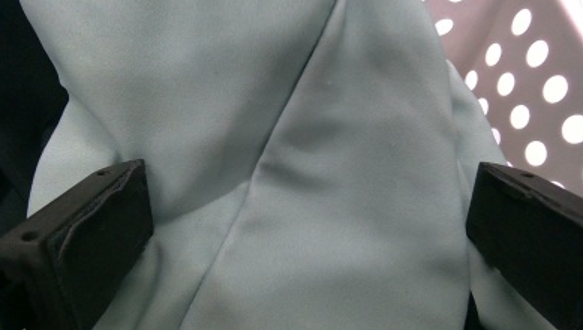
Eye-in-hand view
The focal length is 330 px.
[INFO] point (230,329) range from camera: 7.8 centimeters
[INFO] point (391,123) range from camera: 8.7 centimeters
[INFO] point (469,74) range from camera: 14.7 centimeters
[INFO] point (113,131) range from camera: 8.9 centimeters
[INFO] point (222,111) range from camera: 8.6 centimeters
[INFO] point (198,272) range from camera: 8.3 centimeters
